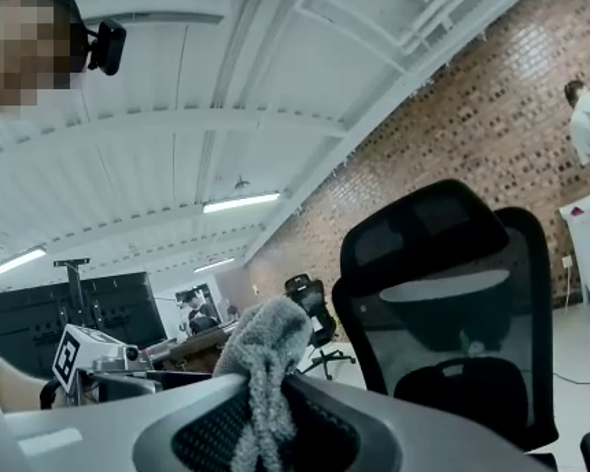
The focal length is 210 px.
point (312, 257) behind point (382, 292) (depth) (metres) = 3.46
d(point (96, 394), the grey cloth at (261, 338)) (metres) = 0.18
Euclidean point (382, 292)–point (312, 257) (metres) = 3.47
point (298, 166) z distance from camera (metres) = 3.41
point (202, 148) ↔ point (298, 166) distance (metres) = 1.64
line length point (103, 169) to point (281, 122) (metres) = 1.97
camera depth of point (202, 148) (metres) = 2.19
